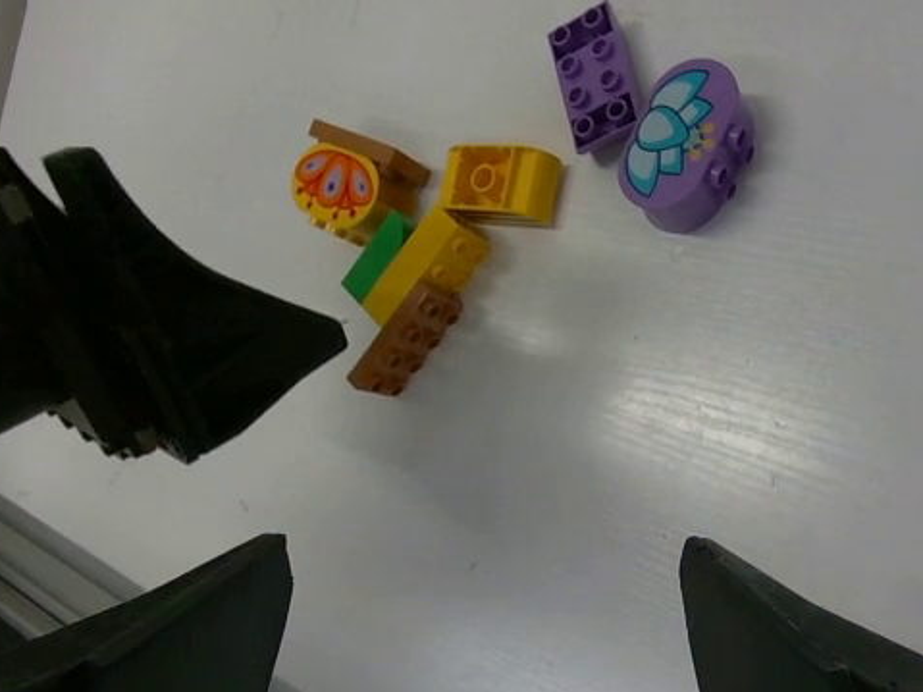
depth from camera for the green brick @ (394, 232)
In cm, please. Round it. 37 centimeters.
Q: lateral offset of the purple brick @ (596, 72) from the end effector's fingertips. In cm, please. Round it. Right: 4 centimeters.
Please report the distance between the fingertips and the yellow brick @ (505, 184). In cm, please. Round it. 25 centimeters.
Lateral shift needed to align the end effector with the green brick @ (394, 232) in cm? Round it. Left: 5 centimeters.
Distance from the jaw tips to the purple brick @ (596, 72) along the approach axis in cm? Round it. 27 centimeters.
